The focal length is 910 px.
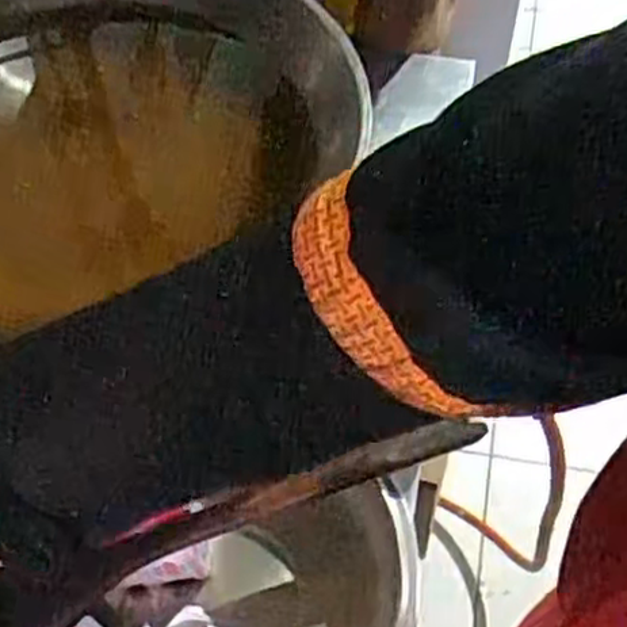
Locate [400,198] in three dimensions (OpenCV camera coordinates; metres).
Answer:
(0.027, -0.036, 0.287)

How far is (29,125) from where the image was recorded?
0.946 metres

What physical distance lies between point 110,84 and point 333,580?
1.779ft

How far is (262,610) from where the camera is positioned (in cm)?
65.8

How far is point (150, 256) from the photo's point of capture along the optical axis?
109.2 cm

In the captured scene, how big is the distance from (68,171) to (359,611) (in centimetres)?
58.9

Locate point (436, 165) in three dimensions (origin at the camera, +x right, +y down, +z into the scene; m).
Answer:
(0.038, -0.045, 0.285)

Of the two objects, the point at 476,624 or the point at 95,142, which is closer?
the point at 95,142

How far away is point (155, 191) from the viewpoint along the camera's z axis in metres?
1.030

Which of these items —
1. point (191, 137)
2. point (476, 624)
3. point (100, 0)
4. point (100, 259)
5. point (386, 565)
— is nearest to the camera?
point (386, 565)

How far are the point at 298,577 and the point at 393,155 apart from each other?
0.449 m

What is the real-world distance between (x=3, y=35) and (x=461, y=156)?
2.317ft

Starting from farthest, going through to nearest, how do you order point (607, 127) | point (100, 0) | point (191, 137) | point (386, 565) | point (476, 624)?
point (476, 624)
point (191, 137)
point (100, 0)
point (386, 565)
point (607, 127)

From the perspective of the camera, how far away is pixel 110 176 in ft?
3.304

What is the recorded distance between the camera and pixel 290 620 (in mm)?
656

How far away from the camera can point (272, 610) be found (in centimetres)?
65.8

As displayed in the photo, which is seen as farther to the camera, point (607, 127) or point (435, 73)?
point (435, 73)

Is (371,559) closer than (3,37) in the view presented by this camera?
Yes

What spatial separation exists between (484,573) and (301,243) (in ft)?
4.037

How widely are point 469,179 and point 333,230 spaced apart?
0.044 metres

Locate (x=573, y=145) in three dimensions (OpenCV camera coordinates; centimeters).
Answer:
(7.6, -4.9, 27.1)

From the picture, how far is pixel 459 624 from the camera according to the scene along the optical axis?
1.288m

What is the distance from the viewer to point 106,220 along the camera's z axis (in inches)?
41.12
